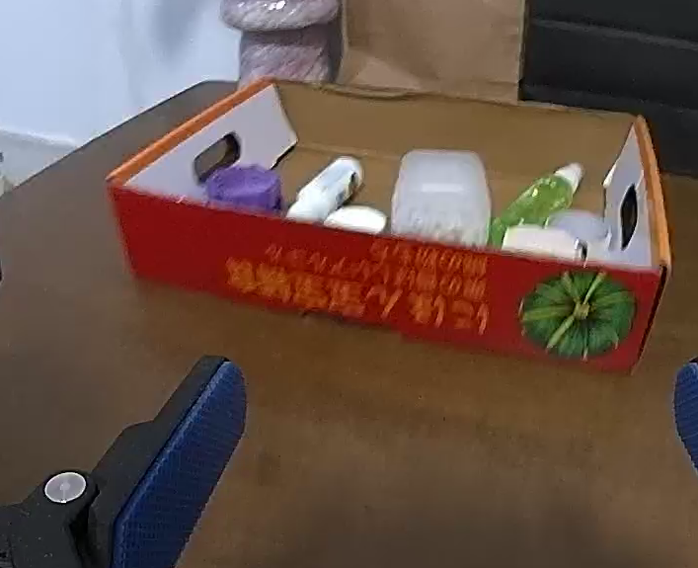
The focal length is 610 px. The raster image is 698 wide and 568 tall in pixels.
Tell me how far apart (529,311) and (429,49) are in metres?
0.37

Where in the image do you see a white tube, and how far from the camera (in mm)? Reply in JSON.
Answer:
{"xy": [327, 192], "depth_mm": 432}

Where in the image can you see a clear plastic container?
(440, 196)

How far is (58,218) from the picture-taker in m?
0.47

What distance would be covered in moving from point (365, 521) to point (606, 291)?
15.5cm

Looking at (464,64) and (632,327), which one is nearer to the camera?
(632,327)

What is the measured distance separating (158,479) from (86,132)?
3.349ft

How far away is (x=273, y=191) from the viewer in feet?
1.38

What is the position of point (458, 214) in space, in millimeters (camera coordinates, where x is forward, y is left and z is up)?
(385, -71, 44)

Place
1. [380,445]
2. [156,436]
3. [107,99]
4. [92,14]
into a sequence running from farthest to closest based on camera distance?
[107,99], [92,14], [380,445], [156,436]

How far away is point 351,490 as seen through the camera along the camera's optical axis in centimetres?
25.8

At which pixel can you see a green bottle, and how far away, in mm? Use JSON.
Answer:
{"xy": [539, 202], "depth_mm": 399}

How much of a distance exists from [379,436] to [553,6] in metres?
0.40

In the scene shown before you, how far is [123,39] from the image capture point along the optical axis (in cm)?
82.3

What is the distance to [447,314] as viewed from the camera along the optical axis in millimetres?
316

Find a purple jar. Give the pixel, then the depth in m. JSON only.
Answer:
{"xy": [243, 186], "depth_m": 0.421}

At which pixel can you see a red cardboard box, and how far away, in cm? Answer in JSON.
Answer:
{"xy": [371, 283], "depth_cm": 32.1}

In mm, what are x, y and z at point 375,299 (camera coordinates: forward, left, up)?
(327, -14, -9)

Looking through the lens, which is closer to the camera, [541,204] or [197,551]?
[197,551]

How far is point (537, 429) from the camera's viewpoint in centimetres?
27.7

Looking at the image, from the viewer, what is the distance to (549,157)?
469mm

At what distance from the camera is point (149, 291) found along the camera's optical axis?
38.4 centimetres
